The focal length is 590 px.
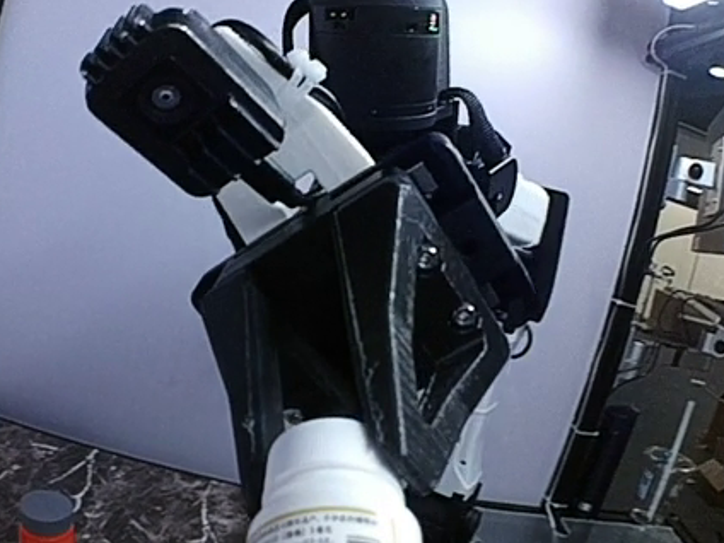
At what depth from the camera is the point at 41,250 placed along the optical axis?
780mm

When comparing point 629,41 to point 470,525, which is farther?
point 629,41

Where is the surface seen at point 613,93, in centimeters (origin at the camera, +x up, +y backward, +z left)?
(25.8, -76.8, -36.4)

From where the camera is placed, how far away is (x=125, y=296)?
31.24 inches

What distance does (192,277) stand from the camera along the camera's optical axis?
793mm

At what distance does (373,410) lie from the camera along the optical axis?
0.114 m

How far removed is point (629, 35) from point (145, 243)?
0.760m

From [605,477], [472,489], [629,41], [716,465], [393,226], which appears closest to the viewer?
[393,226]

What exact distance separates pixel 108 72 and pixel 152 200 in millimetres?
682

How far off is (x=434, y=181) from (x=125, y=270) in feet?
2.332

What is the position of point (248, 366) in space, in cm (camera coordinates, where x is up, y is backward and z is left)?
(-2.4, -14.4, 2.9)

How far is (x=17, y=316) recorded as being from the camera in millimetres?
795

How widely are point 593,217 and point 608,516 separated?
1.634 feet

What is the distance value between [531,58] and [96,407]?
81.9 cm

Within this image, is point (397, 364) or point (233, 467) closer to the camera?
point (397, 364)

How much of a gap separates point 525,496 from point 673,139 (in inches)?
23.43

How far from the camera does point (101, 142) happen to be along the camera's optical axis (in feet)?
2.489

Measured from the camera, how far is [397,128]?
0.775 feet

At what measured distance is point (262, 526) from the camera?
0.096 meters

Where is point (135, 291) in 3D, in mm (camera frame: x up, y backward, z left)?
(-26, -793, 322)

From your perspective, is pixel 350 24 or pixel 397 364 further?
pixel 350 24

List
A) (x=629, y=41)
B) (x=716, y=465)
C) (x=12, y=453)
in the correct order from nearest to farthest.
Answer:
(x=12, y=453) → (x=629, y=41) → (x=716, y=465)

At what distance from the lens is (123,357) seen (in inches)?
31.81
